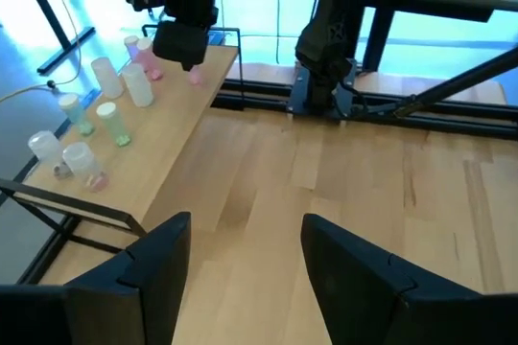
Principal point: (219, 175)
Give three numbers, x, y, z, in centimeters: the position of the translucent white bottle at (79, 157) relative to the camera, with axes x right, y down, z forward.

-16.6, -2.1, 36.5

